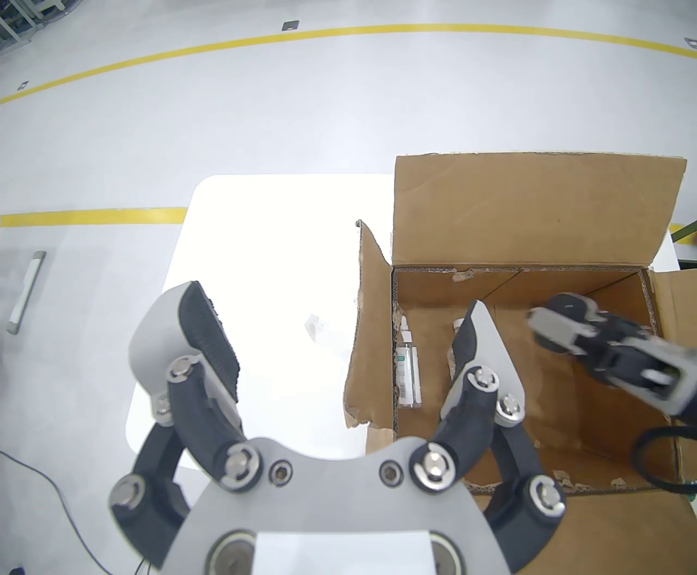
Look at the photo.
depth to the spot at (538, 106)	130 centimetres.
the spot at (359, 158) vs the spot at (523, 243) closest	The spot at (523, 243).
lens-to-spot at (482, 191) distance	27 centimetres.
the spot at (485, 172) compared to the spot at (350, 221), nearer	The spot at (485, 172).
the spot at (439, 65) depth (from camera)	146 centimetres.
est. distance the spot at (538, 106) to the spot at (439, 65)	61 centimetres.
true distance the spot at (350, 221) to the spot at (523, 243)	31 centimetres.
